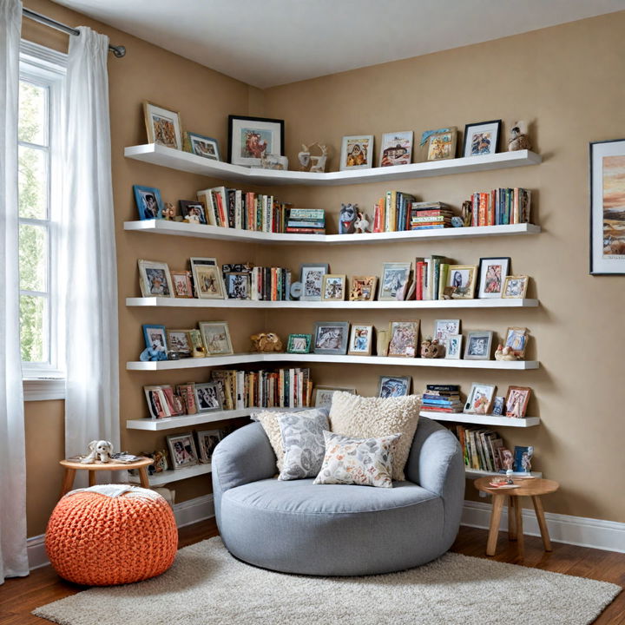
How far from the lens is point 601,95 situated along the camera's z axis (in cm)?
385

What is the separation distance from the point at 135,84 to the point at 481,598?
318cm

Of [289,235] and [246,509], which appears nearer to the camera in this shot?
[246,509]

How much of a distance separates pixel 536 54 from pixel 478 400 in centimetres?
194

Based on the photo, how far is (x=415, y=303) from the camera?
14.0ft

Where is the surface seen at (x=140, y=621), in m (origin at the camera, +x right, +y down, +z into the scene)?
(-0.66, 1.18, 2.83)

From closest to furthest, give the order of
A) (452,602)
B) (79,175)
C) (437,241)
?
(452,602) → (79,175) → (437,241)

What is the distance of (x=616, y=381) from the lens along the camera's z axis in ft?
12.5

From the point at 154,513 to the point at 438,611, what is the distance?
4.16 ft

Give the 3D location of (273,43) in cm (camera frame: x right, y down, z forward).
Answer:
(-22, -155, 426)

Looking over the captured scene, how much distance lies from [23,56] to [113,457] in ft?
6.48

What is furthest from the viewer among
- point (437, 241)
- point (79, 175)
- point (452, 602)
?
point (437, 241)

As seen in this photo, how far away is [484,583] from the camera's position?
3.22 metres

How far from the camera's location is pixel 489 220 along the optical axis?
409cm

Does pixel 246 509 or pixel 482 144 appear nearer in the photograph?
pixel 246 509

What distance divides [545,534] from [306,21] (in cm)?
294

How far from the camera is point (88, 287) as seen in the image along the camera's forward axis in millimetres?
3721

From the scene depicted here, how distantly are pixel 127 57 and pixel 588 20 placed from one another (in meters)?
2.50

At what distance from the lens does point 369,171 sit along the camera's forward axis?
446 cm

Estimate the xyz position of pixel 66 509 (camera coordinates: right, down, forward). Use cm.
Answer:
(-107, 86, 321)

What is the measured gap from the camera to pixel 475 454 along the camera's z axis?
411 cm

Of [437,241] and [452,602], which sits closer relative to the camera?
[452,602]

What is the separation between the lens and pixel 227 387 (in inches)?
179
